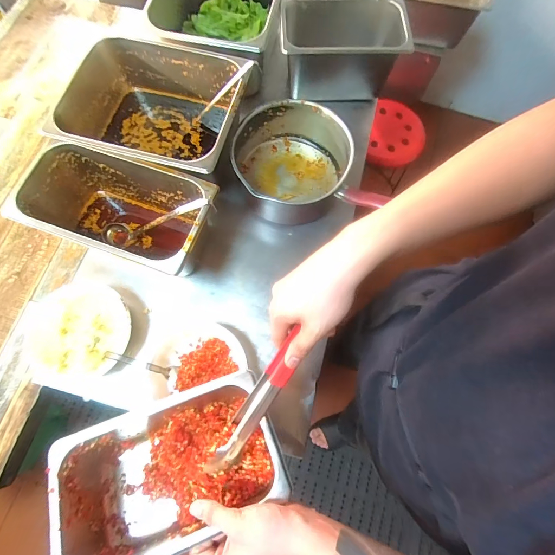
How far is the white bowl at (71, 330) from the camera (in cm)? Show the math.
Endpoints: (24, 330), (131, 330)
Actual size ≈ 18.8 cm
Size in the image = 131 - 24 = 107 px
Focal length ≈ 330 px
Depth = focal length × actual size / size in the image = 330 × 18.8 / 107 = 58.0 cm
